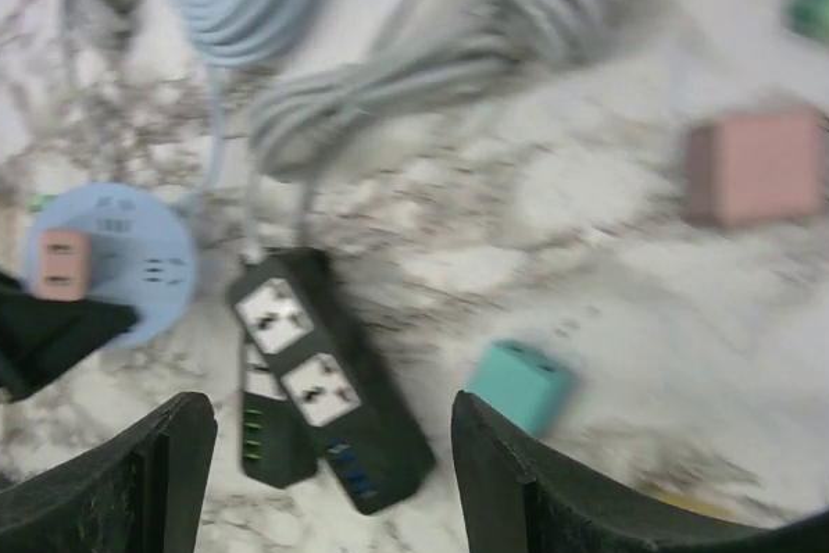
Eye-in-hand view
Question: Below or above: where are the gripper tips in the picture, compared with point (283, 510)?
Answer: above

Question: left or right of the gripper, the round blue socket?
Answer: left

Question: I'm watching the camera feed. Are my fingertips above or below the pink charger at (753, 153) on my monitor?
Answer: below

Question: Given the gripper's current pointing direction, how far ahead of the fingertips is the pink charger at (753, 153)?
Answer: 11.6 centimetres

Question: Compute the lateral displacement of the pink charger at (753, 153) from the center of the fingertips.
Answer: right by 16.0 centimetres

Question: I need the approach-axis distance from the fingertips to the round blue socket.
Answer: 21.6 centimetres

